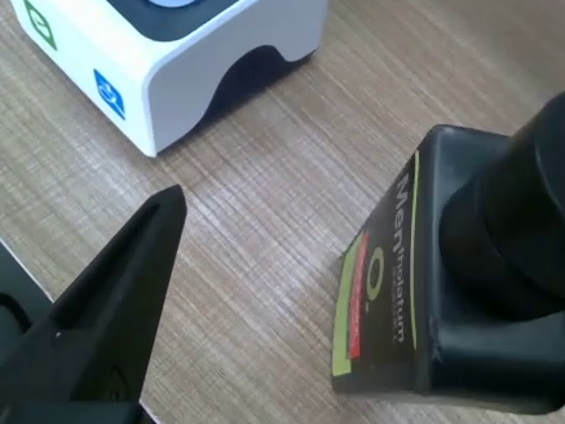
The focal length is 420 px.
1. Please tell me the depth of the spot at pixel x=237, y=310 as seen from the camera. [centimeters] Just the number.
17.9
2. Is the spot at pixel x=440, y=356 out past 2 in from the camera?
Yes
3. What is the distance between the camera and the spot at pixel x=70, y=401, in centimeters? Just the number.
6.4
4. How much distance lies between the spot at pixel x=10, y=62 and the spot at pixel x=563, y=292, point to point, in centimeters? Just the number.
23.9
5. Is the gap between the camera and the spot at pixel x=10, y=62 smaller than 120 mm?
No
